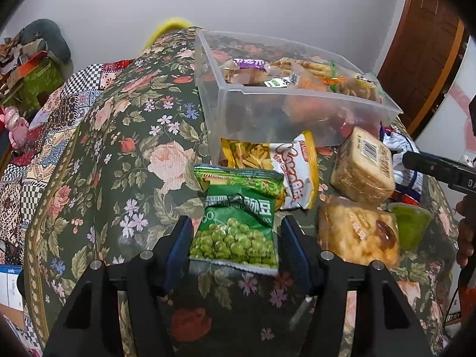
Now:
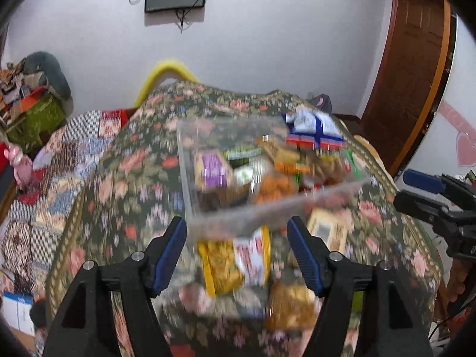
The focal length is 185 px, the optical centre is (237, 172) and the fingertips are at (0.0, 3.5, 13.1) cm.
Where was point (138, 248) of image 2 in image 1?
[136, 163]
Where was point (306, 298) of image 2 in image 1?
[369, 223]
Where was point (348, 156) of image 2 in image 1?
[382, 93]
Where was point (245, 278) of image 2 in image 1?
[286, 196]
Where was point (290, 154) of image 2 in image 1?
[326, 66]
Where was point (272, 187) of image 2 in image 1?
[310, 87]
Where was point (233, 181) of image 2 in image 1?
[263, 81]
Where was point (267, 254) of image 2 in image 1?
[314, 165]
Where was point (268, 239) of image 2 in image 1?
[313, 147]
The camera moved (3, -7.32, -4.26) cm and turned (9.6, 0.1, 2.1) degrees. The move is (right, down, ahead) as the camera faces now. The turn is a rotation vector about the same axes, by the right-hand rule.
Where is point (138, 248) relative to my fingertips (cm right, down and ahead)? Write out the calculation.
Same point in image 1: (136, 163)
Lens distortion: too large to triangulate
Depth ≈ 18.9 cm
Right of the camera ≈ -12.0 cm
Down from the camera ≈ 9.3 cm
From the fingertips = (right, down, depth) - fingertips = (-12.0, 9.3, 18.9) - (0.0, 3.5, 13.1) = (-12.0, 5.8, 5.8) cm
Between the fingers? no
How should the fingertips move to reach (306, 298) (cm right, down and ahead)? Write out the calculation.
Same point in image 1: (369, 223)
Lens distortion: too large to triangulate
Depth ≈ 14.2 cm
Right of the camera ≈ 6.8 cm
Down from the camera ≈ 12.4 cm
From the fingertips = (right, down, depth) - fingertips = (6.8, 12.4, 14.2) - (0.0, 3.5, 13.1) = (6.8, 8.9, 1.1) cm
Between the fingers? no
